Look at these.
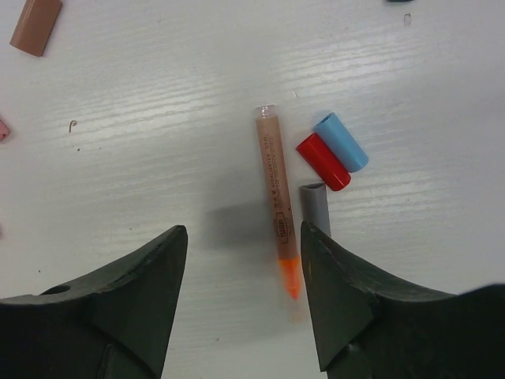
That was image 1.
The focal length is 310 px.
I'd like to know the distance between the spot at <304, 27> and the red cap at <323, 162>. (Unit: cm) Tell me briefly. approx 6.6 cm
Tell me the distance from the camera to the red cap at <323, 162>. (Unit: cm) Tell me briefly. Roughly 15.5 cm.
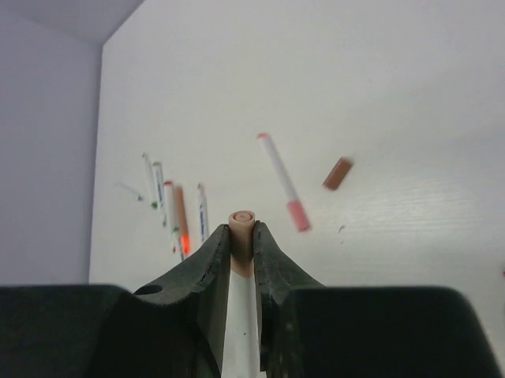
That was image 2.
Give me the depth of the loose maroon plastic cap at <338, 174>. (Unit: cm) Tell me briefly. Approximately 28.2 cm.
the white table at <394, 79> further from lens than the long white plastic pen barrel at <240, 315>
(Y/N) N
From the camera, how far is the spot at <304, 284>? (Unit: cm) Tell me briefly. Roughly 7.7 cm.
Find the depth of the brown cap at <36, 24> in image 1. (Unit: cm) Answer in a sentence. It's roughly 14.7 cm from the lens.
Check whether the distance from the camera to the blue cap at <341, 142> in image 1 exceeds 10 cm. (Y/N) Y
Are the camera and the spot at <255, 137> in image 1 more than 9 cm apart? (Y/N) Y
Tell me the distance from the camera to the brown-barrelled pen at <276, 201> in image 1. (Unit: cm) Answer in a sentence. It's 16.6 cm away.
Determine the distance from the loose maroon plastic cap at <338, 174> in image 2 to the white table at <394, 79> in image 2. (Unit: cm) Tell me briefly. Looks like 9.2 cm.
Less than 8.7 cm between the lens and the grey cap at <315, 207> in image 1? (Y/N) N
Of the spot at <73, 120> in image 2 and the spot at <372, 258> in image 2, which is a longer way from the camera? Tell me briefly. Farther: the spot at <73, 120> in image 2
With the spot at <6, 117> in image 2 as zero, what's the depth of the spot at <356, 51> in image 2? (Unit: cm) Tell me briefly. Approximately -35.5 cm.
